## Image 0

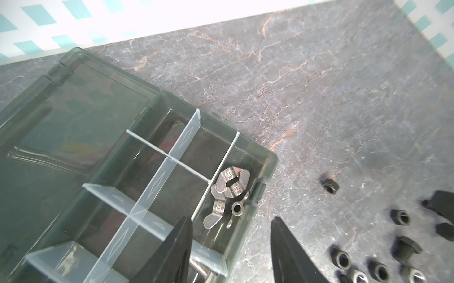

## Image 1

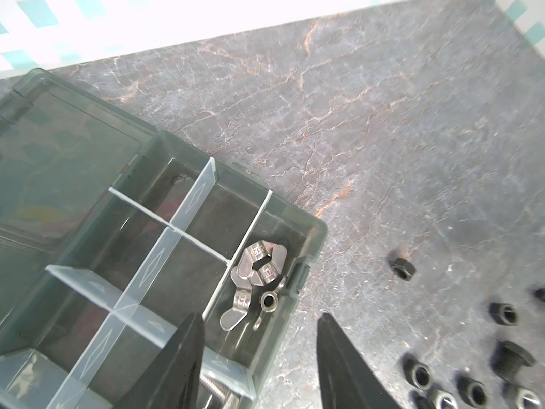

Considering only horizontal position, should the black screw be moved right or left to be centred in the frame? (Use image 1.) left
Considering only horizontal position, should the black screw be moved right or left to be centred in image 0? left
